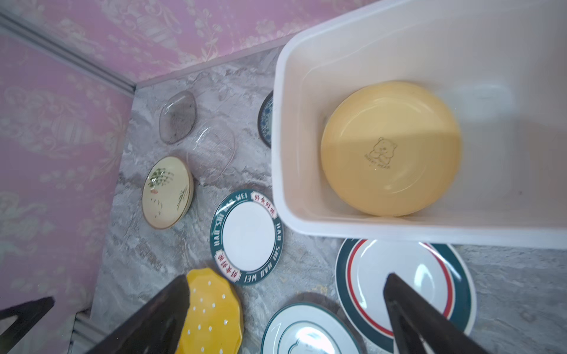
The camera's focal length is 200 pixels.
Getting the deep white plastic bin located at (483, 50) to the round pale yellow plate located at (390, 143) means moving it which way on screen, right or left? Return JSON.
Answer: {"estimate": "left"}
which vertical way in the frame should the gripper move to stay clear of the deep white plastic bin located at (483, 50)? Return JSON.
Answer: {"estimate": "down"}
